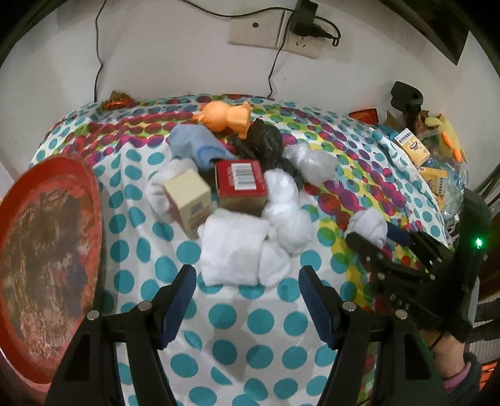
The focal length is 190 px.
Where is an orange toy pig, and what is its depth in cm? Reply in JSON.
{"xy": [217, 116], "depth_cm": 23.5}
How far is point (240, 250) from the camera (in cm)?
13.6
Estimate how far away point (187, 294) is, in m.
0.10
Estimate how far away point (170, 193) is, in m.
0.13
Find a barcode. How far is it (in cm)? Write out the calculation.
Pixel: (243, 178)
Edge pixels: (233, 178), (253, 175)
Apparent span = sqrt((253 - 233)**2 + (178 - 175)**2) = 20 px
Physical span ~ 1.9 cm
Distance = focal length * physical span / apparent span = 190 * 1.9 / 20 = 18.1 cm
